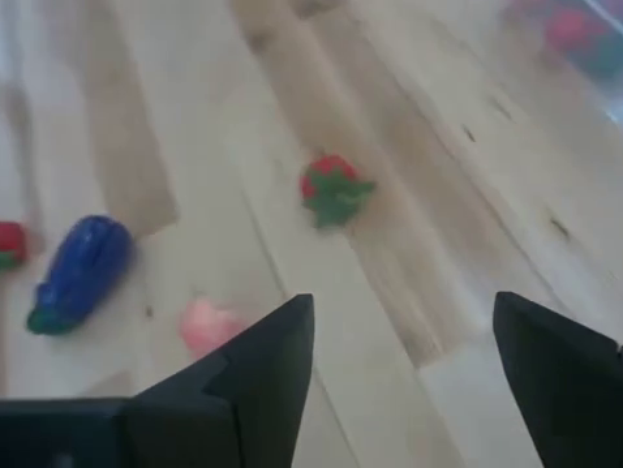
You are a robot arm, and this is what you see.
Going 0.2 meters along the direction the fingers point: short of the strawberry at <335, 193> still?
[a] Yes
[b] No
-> b
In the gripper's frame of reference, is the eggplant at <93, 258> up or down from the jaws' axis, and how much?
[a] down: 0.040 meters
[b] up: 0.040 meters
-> a
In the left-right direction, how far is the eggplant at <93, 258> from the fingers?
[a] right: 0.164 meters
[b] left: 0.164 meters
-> b
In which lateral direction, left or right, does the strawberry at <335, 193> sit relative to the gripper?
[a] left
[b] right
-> a
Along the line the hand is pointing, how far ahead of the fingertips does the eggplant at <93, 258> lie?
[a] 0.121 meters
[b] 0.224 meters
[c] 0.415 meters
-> a
